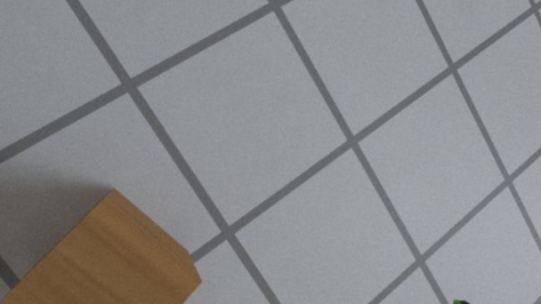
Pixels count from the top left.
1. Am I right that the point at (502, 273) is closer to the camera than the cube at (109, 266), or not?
nope
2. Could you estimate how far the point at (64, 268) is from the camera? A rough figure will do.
Approximately 3 inches.
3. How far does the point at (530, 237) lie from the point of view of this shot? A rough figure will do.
About 6 inches from the camera.
